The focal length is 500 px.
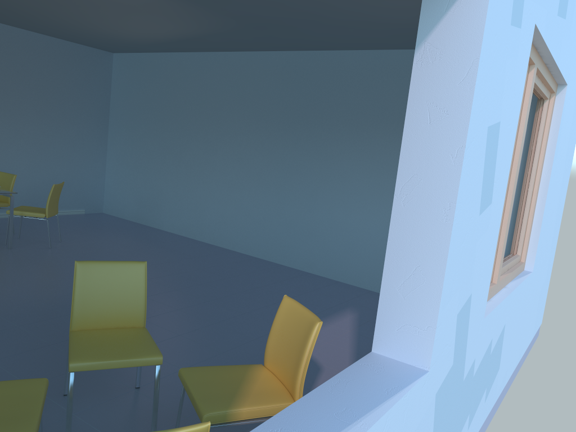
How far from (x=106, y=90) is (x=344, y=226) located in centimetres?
462

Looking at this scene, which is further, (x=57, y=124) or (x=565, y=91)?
(x=57, y=124)

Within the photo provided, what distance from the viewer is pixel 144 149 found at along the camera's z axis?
7339mm

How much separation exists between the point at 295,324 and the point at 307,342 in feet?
0.53

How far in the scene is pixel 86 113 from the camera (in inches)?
295

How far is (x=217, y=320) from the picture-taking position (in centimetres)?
381

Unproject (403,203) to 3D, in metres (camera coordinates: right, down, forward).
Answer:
(0.37, -0.04, 1.60)

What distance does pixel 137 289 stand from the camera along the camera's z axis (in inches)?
99.8

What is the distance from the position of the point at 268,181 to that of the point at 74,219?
3.16 metres

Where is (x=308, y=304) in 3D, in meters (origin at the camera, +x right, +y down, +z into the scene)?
(0.18, 0.79, 4.49)

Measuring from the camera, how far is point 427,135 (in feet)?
5.08

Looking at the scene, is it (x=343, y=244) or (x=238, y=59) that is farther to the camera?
(x=238, y=59)

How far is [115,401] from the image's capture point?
8.25 ft

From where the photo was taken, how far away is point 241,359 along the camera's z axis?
318cm

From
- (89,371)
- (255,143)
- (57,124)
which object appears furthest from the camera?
(57,124)

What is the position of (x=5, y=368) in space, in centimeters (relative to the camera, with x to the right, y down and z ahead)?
(-154, 83, 272)

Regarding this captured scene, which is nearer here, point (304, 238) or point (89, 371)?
point (89, 371)

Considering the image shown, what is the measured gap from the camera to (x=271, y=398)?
77.7 inches

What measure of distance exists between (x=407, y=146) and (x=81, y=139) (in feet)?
22.7

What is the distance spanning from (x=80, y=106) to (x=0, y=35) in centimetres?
138

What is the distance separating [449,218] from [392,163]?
12.0 feet

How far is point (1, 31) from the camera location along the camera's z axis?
6319 millimetres

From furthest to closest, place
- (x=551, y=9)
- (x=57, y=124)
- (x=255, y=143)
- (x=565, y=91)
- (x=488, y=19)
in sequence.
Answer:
1. (x=57, y=124)
2. (x=255, y=143)
3. (x=565, y=91)
4. (x=551, y=9)
5. (x=488, y=19)
